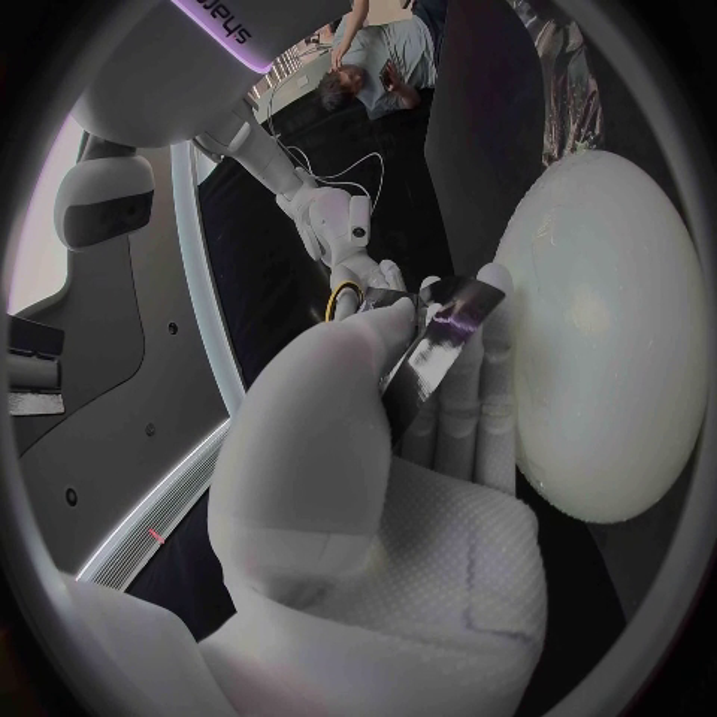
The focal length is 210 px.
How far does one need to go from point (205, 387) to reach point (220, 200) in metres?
1.217

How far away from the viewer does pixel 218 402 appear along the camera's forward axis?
144.2cm

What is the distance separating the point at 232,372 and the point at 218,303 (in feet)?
1.621

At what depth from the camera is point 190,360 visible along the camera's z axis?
1236mm

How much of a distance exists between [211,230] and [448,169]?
1.812m

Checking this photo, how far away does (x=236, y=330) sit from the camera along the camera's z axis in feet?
5.118

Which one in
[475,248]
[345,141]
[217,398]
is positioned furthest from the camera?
[217,398]

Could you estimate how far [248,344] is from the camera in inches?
61.92

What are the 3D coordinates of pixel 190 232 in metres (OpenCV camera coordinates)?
(-1.399, -0.831, 1.189)

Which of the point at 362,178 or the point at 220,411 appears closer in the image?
the point at 362,178

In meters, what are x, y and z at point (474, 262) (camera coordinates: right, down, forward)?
(0.284, -0.196, 0.445)

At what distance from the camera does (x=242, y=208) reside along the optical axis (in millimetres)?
1221

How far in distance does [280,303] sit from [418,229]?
102.9 cm

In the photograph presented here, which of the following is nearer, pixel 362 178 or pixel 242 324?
pixel 362 178

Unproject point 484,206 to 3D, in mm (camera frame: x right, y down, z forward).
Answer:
(245, -243, 319)

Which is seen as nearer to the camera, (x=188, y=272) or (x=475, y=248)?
(x=475, y=248)

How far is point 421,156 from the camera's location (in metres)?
0.910

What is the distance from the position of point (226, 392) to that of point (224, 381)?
0.073 m

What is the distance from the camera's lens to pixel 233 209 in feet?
4.038

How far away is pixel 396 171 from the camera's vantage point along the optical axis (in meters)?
0.970

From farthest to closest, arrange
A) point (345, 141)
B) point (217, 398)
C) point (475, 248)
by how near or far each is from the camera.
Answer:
1. point (217, 398)
2. point (345, 141)
3. point (475, 248)

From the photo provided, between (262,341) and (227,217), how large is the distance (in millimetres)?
867

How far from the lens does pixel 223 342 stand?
1.506 m
